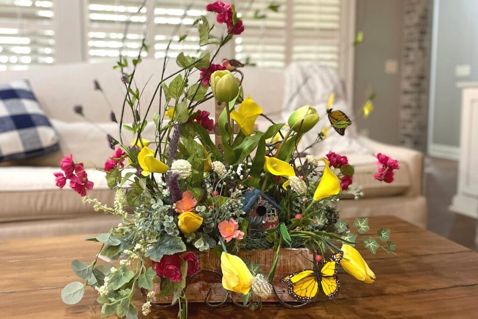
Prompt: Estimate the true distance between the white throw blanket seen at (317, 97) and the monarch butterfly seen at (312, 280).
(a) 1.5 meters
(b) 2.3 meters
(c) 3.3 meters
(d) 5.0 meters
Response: b

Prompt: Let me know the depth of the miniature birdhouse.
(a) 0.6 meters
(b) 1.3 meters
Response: b

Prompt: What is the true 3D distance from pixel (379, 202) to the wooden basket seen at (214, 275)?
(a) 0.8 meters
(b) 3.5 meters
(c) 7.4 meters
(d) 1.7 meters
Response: d

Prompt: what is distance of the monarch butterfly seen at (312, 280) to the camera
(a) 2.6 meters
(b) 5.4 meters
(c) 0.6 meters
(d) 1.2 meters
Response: d

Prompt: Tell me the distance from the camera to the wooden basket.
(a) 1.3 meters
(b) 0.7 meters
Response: a

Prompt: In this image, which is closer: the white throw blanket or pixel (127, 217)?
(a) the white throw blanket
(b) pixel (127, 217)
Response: b

